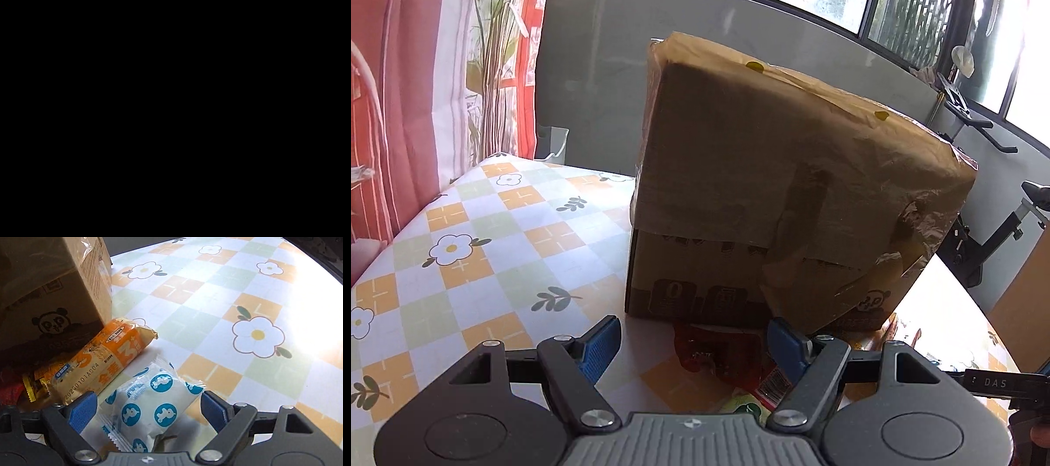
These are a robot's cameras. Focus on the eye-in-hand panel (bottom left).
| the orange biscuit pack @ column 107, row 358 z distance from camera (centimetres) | 19.5 |
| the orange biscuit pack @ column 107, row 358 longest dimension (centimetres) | 10.3 |
